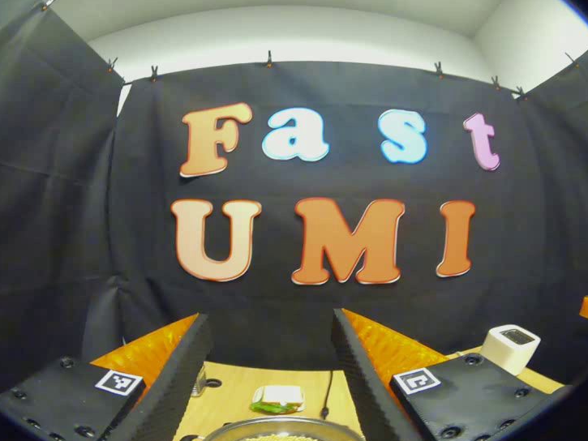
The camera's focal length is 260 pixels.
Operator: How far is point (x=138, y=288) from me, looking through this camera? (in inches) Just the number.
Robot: 33.8
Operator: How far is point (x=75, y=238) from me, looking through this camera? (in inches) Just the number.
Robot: 25.4
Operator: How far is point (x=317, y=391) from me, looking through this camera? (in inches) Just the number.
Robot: 24.5
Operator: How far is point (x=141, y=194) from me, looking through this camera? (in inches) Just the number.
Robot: 35.0
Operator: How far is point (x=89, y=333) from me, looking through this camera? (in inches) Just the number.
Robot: 24.6
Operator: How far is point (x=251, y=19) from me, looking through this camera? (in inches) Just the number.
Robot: 38.8
